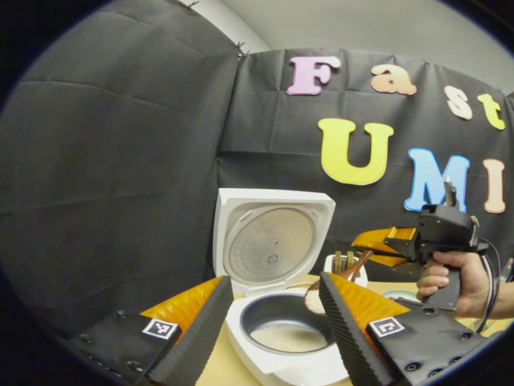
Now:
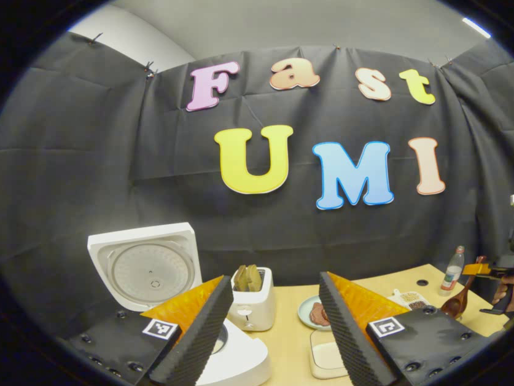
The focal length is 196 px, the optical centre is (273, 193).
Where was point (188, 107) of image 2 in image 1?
[289, 91]
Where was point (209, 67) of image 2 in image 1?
[308, 57]
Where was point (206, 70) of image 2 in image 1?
[306, 59]
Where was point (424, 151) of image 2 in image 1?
[494, 172]
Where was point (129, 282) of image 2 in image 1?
[247, 252]
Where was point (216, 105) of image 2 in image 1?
[318, 94]
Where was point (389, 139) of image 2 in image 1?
[469, 156]
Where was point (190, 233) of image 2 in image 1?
[331, 204]
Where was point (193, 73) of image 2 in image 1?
[293, 60]
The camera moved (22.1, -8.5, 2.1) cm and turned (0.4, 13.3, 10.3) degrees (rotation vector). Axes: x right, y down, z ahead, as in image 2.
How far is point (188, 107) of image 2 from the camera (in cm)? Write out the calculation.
Match in image 1: (289, 91)
Lens distortion: too large to triangulate
Depth ≈ 91.0 cm
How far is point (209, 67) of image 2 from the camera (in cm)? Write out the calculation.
Match in image 1: (308, 57)
Lens distortion: too large to triangulate
Depth ≈ 87.9 cm
